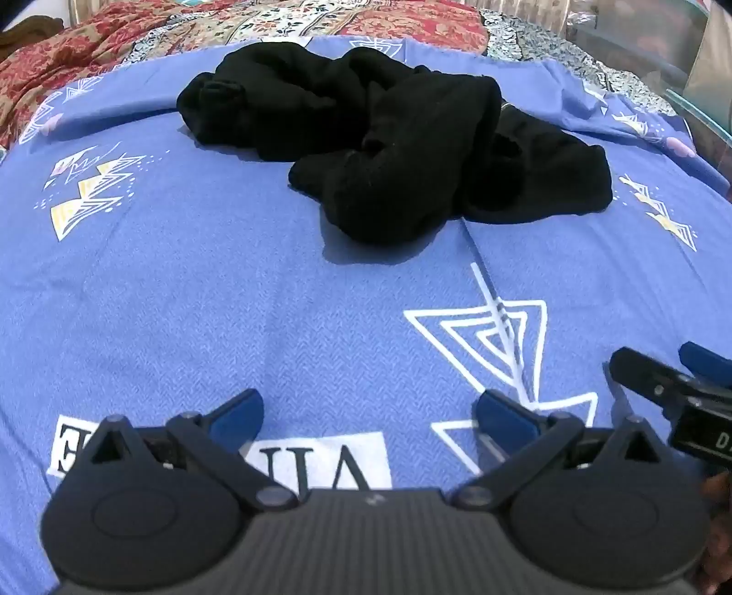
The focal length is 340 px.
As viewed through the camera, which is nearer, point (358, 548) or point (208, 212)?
point (358, 548)

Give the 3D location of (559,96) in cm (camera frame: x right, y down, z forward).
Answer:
(28.8, -34.1, 39.3)

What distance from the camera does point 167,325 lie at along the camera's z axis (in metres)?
0.163

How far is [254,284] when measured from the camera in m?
0.185

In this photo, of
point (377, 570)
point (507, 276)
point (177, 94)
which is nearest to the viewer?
point (377, 570)

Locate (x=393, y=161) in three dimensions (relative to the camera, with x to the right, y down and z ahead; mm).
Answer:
(10, -82, 168)

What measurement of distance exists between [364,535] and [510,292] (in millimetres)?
171

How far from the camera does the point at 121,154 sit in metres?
0.281

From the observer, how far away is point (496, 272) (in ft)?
0.660

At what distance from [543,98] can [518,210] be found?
330mm

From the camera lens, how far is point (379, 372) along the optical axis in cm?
15.7

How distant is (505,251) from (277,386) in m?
0.163

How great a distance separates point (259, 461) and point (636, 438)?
0.137m

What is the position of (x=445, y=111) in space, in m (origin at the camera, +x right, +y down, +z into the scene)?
(0.041, -0.116, 0.168)

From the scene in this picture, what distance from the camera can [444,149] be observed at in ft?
0.577

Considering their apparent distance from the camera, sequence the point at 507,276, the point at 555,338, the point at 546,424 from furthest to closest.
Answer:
the point at 507,276 > the point at 555,338 > the point at 546,424

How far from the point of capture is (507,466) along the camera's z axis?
0.223 feet

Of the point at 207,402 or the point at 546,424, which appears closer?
the point at 546,424

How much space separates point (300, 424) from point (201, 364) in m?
0.059

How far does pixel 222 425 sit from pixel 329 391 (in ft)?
0.187

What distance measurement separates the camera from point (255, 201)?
0.233 m

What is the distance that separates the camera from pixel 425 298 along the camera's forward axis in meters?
0.187

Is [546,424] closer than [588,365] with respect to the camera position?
Yes
